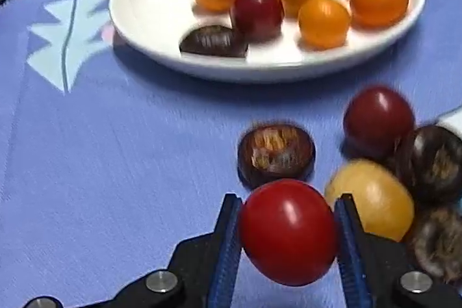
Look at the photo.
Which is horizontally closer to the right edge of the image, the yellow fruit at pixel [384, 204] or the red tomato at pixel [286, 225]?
The yellow fruit.
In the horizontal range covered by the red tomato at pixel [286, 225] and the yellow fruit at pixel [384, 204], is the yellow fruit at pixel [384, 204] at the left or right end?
Right.
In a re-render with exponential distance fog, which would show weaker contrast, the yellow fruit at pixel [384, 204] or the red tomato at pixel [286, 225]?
The yellow fruit.
